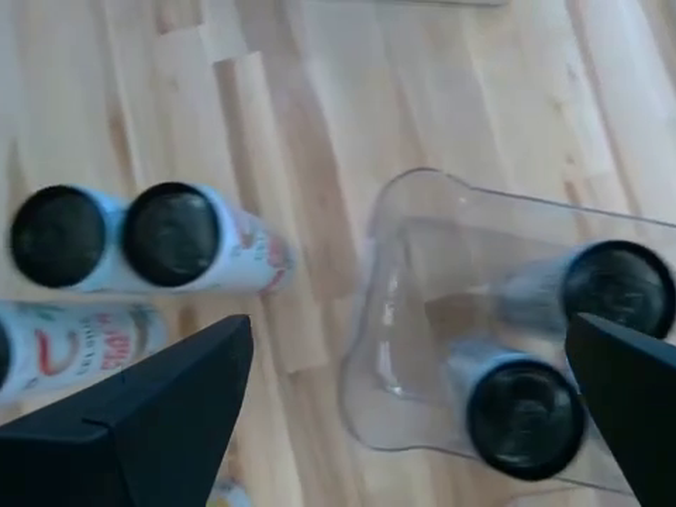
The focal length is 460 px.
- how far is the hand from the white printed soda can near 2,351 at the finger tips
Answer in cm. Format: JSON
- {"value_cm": 24}
